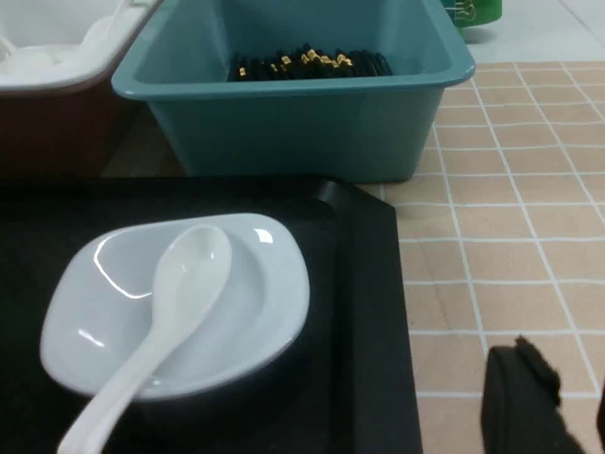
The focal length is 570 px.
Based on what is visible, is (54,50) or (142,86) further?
(54,50)

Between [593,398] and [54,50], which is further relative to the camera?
[54,50]

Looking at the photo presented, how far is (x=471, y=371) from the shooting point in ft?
0.941

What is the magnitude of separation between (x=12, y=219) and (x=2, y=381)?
0.483ft

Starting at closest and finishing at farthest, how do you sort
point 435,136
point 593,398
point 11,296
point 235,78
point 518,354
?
1. point 518,354
2. point 593,398
3. point 11,296
4. point 435,136
5. point 235,78

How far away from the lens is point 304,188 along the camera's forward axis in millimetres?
410

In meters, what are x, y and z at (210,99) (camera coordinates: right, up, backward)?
(-0.057, 0.079, -0.365)

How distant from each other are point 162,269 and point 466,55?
23.4cm

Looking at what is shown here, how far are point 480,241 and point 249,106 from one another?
173mm

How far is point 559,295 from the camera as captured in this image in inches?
12.78

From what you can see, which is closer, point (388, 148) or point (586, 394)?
point (586, 394)

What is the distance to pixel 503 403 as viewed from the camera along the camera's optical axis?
8.7 cm

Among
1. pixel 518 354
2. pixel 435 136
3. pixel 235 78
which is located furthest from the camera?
pixel 235 78

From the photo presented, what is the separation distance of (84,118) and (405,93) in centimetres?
21.9

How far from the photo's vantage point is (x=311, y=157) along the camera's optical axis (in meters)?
0.411

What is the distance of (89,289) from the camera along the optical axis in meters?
0.317

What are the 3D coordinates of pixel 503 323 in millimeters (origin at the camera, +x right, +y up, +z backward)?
(112, -54, -310)

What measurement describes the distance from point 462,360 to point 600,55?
482mm

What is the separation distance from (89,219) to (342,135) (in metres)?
0.183

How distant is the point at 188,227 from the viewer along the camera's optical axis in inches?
13.70

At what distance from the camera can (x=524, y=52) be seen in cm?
63.0

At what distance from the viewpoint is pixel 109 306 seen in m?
0.312

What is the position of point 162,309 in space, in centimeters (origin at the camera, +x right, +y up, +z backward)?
(-7.2, -4.3, -30.5)
